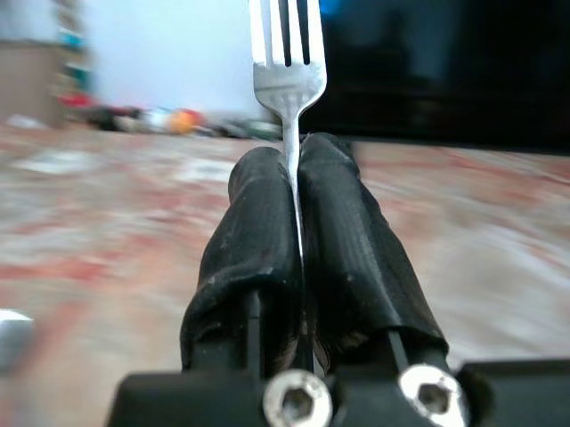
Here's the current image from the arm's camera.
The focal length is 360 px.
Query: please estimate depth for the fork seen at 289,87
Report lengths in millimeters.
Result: About 107 mm
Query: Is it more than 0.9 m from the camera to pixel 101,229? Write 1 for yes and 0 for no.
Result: 0
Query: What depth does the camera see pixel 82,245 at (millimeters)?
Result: About 401 mm
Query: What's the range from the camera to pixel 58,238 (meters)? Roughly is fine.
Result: About 0.41 m
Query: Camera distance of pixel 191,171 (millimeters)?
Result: About 623 mm
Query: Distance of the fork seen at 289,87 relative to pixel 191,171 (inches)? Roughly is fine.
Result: About 21 in
